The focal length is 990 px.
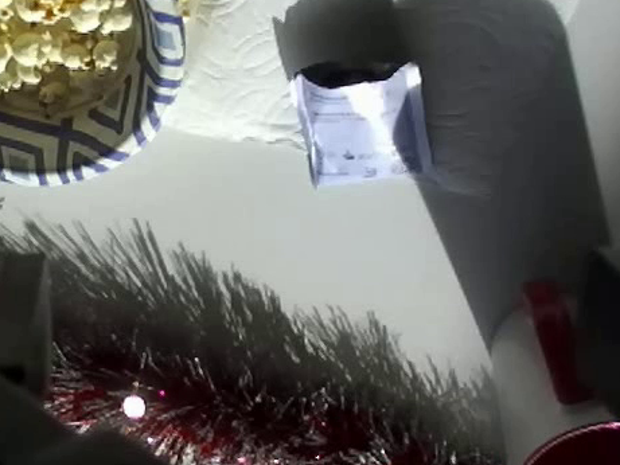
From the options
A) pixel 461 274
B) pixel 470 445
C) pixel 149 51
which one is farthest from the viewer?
pixel 470 445

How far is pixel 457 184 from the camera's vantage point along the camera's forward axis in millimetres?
525

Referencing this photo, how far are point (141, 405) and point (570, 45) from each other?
0.964 ft

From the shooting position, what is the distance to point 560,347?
49.9 cm

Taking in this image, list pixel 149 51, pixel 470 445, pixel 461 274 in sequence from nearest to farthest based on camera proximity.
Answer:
pixel 149 51 → pixel 461 274 → pixel 470 445

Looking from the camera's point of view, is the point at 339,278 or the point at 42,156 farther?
the point at 339,278

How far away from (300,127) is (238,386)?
16.8 cm

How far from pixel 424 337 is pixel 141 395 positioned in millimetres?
162

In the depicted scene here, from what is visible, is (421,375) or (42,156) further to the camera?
(421,375)

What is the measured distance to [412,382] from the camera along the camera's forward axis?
593 millimetres

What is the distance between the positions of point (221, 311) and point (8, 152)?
160 mm

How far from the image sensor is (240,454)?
0.565m

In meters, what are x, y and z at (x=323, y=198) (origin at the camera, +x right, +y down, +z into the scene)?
(0.006, -0.018, 0.531)

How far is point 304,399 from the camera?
59.4cm

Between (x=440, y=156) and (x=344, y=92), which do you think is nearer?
(x=344, y=92)

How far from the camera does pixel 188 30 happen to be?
1.571 ft

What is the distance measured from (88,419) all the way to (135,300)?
72mm

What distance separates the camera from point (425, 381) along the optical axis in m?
0.593

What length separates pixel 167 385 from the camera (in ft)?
1.864

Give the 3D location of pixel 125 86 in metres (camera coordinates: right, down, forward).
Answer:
(-0.089, -0.071, 0.470)

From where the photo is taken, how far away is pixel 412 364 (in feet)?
1.924

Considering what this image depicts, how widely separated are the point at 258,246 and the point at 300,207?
0.111 ft

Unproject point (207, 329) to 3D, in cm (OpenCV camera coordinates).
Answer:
(-6.0, 5.7, 57.6)
